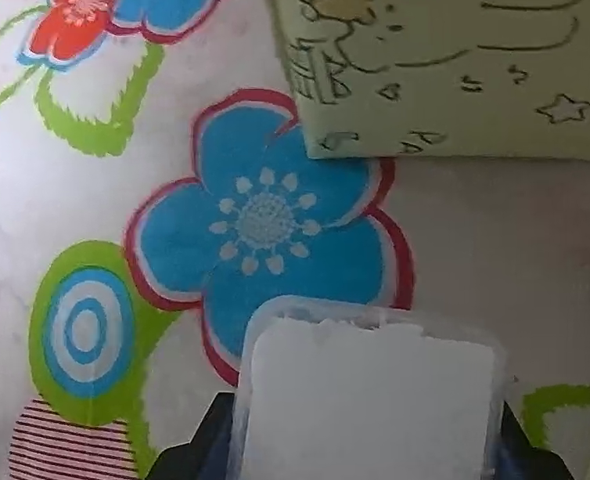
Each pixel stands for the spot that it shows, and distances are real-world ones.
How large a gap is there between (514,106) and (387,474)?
0.087 meters

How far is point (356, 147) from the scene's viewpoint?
13.1cm

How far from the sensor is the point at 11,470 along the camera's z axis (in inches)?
5.16

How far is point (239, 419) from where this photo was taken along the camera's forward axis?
9.6 cm

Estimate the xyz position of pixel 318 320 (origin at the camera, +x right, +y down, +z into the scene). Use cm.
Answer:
(0.5, 1.7, 10.1)

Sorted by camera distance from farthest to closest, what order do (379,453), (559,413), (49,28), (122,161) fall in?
(49,28) > (122,161) > (559,413) > (379,453)

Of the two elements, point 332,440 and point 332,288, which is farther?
point 332,288

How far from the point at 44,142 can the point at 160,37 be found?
0.195ft

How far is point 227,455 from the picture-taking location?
9.4 centimetres

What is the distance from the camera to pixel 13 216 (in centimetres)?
15.9

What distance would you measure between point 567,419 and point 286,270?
0.090 meters

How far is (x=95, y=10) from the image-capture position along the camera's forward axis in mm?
186

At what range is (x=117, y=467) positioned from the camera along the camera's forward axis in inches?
4.98

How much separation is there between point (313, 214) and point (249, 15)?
3.39 inches

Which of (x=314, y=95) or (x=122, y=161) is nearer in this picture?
(x=314, y=95)

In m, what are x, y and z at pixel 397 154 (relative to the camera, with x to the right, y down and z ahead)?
(0.028, -0.024, 0.132)

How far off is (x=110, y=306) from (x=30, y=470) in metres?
0.065

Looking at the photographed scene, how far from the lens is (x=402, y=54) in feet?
0.292

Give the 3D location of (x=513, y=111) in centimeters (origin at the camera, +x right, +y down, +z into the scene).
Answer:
(5.1, -3.2, 10.3)

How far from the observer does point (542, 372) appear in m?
0.114

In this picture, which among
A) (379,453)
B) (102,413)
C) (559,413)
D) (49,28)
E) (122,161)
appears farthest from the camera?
(49,28)

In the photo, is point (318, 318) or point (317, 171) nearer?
point (318, 318)

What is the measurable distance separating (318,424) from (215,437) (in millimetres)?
21
